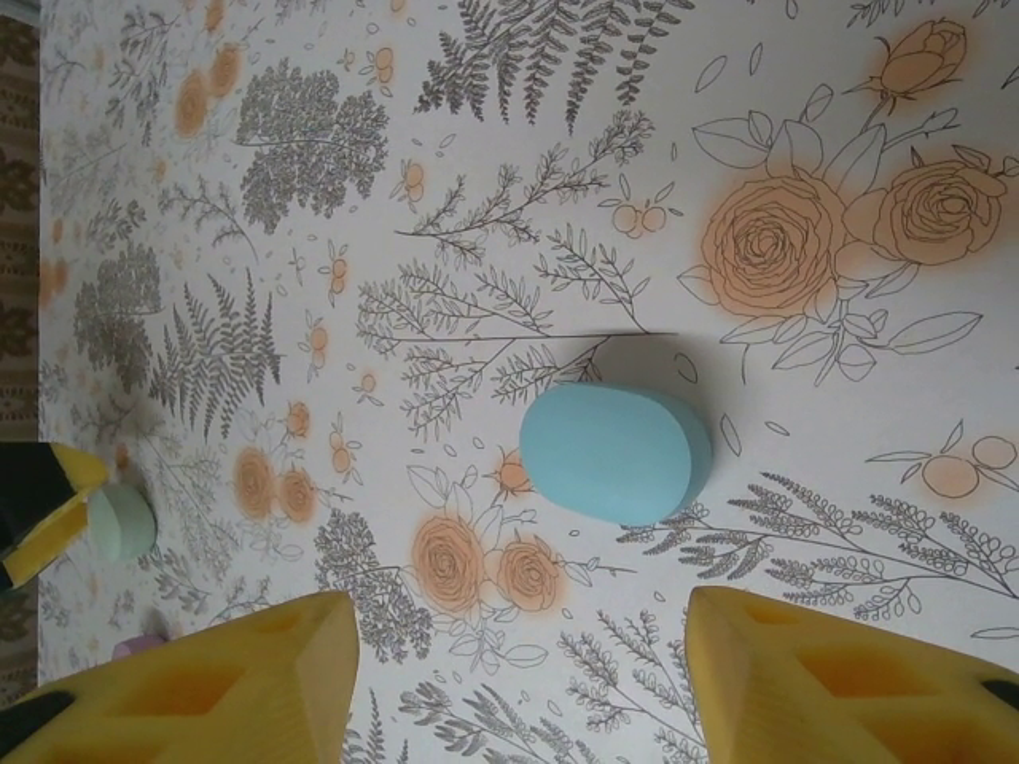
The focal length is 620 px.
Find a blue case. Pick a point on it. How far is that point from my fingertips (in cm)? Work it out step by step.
Where the fingertips would meet: pixel (522, 618), depth ≈ 9.3 cm
Blue case: pixel (616, 451), depth ≈ 18.3 cm
Forward = object depth − fingertip depth = 18.3 − 9.3 = 9.0 cm
Right of the fingertips ≈ 2.9 cm
Down from the fingertips ≈ -1.5 cm
Total distance = √(forward² + right² + down²) = √(9.0² + 2.9² + (-1.5)²) = 9.6 cm
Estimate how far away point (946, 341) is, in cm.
15.5
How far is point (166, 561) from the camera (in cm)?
41.1
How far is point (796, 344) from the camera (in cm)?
17.7
